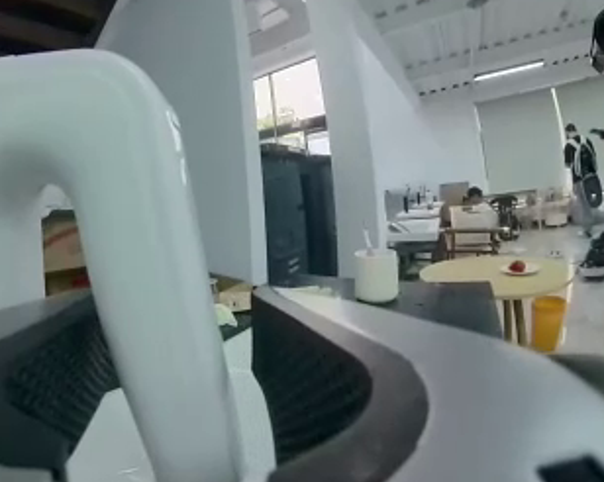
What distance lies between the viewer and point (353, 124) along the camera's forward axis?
70.03 inches

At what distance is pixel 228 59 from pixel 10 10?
148.0 centimetres

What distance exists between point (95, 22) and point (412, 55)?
4.393 metres

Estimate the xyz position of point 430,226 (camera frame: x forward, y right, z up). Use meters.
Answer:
(2.330, 0.948, 0.077)

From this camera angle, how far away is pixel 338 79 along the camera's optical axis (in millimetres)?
1755

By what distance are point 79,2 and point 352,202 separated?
2124 mm

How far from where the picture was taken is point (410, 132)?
5.205m

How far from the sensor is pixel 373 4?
2.760 meters

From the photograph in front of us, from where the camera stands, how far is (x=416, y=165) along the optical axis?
5291 millimetres

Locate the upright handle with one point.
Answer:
(138, 228)

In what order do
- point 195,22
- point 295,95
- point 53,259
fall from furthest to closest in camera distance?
1. point 295,95
2. point 195,22
3. point 53,259

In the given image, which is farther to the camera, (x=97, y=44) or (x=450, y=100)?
(x=450, y=100)

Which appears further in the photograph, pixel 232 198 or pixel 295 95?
pixel 295 95

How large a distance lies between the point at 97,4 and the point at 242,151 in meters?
1.502

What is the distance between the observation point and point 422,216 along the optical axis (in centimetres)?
328.1

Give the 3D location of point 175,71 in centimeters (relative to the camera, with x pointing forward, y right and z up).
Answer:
(114.2, -55.1, 78.8)

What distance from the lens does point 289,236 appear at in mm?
1687

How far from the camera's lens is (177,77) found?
1139 millimetres
